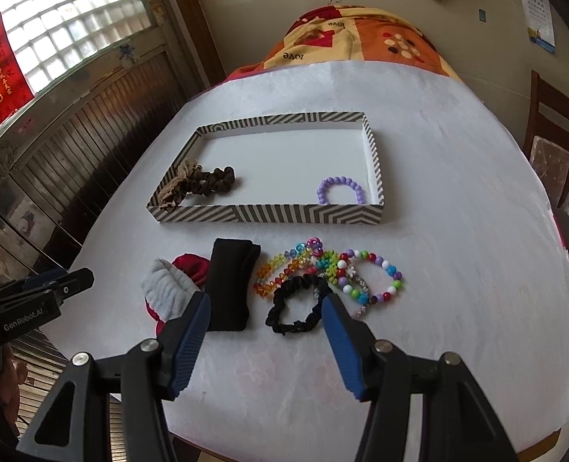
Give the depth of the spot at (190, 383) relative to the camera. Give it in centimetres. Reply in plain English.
Along the camera's viewing axis, the spot at (190, 383) is 20.8 centimetres out.
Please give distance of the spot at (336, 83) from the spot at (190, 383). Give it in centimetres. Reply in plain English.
The vector from the spot at (336, 83) to the spot at (190, 383) has a length of 59.4 centimetres.
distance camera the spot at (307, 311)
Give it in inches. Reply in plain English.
Along the camera's viewing axis, the spot at (307, 311) is 9.5 inches out.
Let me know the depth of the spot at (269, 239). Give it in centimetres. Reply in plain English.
The spot at (269, 239) is at a depth of 30.3 centimetres.
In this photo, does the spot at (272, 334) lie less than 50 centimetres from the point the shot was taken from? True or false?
True.
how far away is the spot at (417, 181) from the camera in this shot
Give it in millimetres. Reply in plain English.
Looking through the camera, the spot at (417, 181) is about 321 millimetres away.
